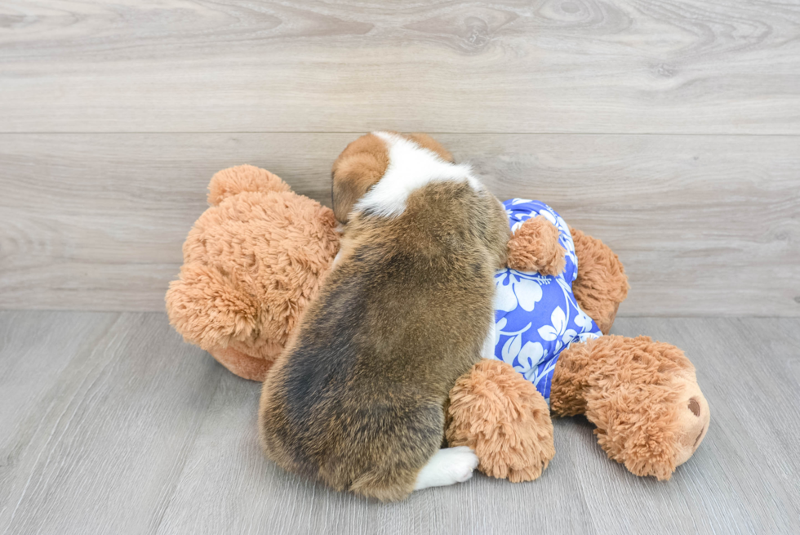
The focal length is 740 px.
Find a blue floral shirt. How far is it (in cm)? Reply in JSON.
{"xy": [538, 306], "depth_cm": 51.6}
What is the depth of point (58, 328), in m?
0.658
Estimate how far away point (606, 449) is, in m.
0.501
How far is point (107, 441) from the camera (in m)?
0.526
